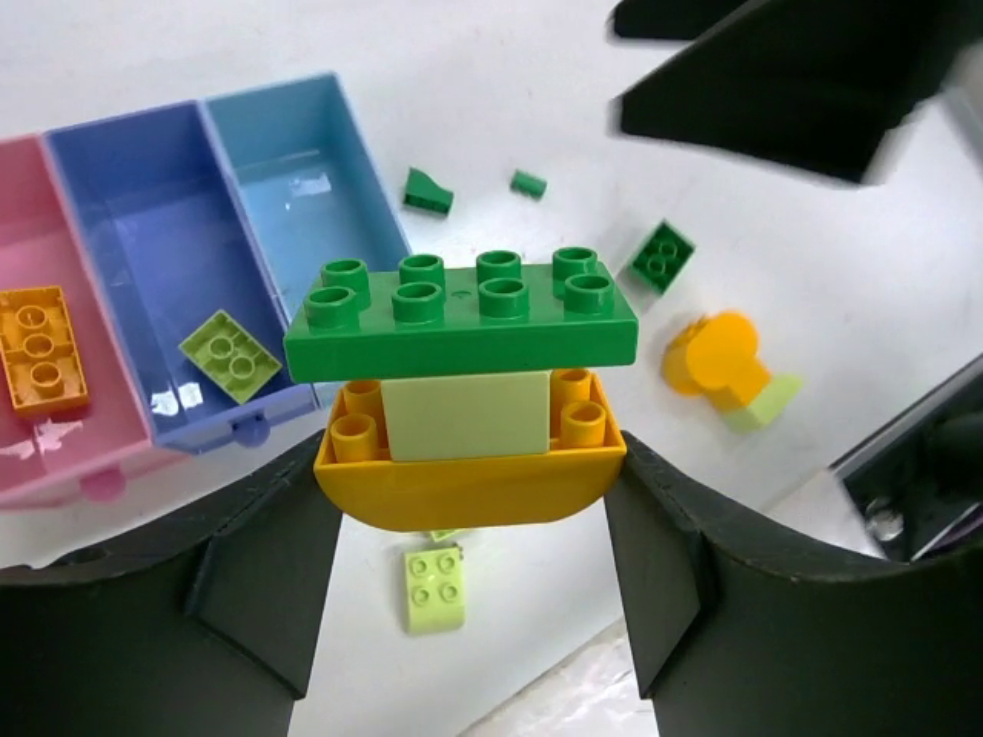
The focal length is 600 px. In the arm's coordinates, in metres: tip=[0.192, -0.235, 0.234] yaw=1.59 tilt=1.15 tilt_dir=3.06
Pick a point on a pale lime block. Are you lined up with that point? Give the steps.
Pale lime block: pixel (479, 415)
Spot straight below the gripper: (472, 442)
Gap right in the image: about -0.005 m
Gap up in the image: about 0.001 m
Image right, in the arm's axes = (cos(yaw), sin(yaw)) = (cos(1.59), sin(1.59)) = (-0.019, 1.000)
Image up, in the arm's axes = (-sin(yaw), cos(yaw)) = (-1.000, -0.019)
Move = gap right * image right + gap up * image up = -0.005 * (-0.019, 1.000) + 0.001 * (-1.000, -0.019) = (-0.001, -0.005) m
Target = tip + move = (0.192, -0.235) + (-0.001, -0.005) = (0.191, -0.240) m
Distance to move = sqrt((-0.001)^2 + (-0.005)^2) = 0.005 m
Lined up (within 0.02 m)? 0.005 < 0.02, so yes
